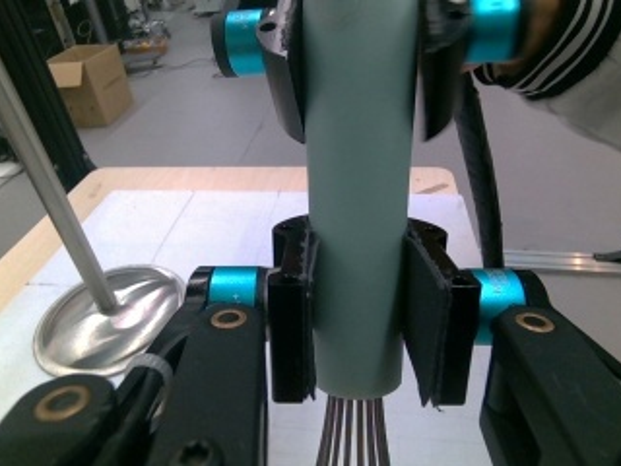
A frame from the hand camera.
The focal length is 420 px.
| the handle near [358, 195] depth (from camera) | 0.085 m |
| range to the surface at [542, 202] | 1.519 m |
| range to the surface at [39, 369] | 0.383 m |
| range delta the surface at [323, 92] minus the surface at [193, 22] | -4.226 m |
